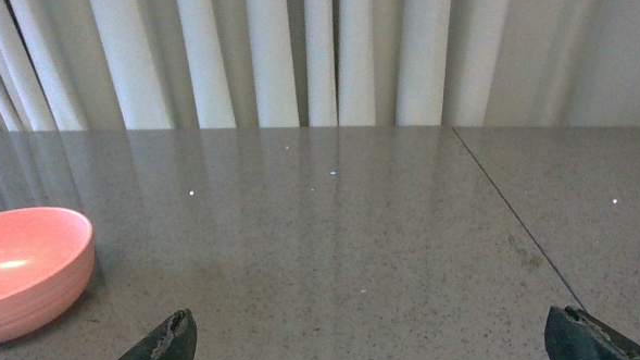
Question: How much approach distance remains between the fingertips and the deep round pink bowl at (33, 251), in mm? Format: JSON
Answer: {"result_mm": 232}

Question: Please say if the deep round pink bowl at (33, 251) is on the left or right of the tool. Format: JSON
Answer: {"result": "left"}

